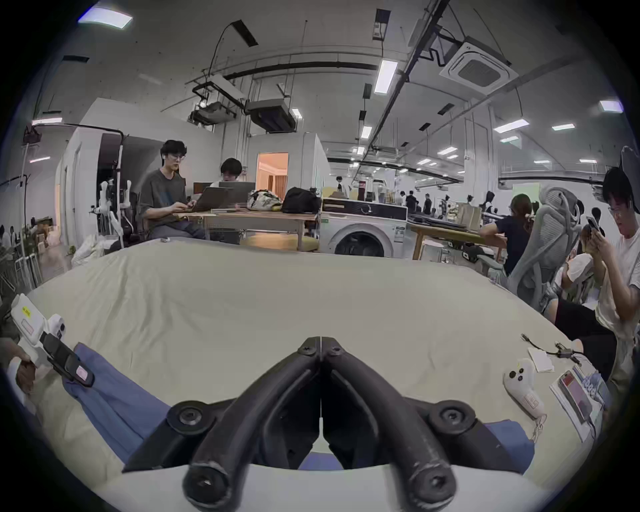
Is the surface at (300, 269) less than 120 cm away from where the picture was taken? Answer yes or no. Yes.
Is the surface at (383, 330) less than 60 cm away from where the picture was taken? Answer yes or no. Yes.
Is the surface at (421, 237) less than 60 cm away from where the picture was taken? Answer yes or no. No.
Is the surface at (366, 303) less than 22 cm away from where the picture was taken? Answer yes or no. No.
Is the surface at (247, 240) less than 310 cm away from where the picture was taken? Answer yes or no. Yes.
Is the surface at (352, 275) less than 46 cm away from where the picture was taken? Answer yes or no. No.
